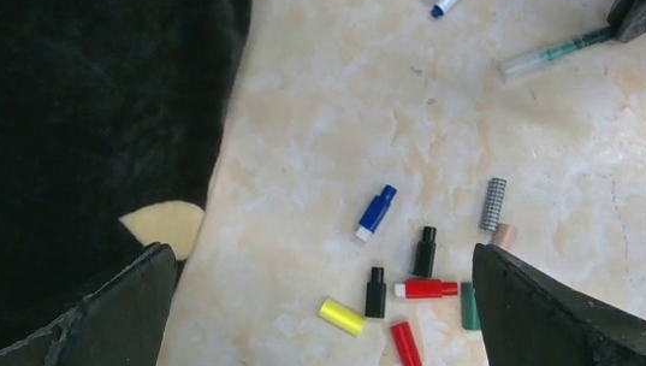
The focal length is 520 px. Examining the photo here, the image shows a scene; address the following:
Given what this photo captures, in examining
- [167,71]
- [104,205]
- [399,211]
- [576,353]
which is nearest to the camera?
[576,353]

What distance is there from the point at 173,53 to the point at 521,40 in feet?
0.77

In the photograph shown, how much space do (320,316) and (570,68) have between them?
240mm

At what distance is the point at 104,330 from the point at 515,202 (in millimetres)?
298

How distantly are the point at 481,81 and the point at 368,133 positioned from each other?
0.283 feet

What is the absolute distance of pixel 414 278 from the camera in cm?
34.7

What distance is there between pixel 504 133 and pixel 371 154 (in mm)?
92

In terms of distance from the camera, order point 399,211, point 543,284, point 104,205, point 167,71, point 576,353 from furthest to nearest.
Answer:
point 399,211 > point 167,71 > point 104,205 > point 543,284 > point 576,353

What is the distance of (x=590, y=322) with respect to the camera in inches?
3.54

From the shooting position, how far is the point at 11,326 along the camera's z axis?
0.09 metres

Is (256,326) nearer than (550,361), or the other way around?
(550,361)

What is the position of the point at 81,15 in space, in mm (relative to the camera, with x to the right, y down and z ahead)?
(-124, -86, 265)

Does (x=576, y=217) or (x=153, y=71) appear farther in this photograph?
(x=576, y=217)

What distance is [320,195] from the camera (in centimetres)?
36.9

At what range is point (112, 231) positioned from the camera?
0.30 metres

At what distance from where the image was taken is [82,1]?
0.27m

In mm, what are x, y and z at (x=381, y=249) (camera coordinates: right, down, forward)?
(40, 46, 355)

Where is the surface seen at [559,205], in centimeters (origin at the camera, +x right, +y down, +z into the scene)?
(15.5, 1.5, 33.9)

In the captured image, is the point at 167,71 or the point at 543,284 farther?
the point at 167,71

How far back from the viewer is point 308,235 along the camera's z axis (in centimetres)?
36.5

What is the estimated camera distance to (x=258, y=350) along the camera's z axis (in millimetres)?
356

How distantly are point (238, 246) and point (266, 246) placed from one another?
21 millimetres

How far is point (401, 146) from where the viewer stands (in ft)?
1.20
